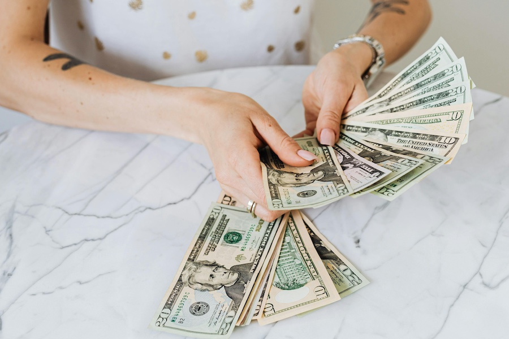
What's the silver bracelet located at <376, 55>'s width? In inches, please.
2.0 in

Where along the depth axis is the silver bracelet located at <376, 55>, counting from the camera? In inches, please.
28.7 in

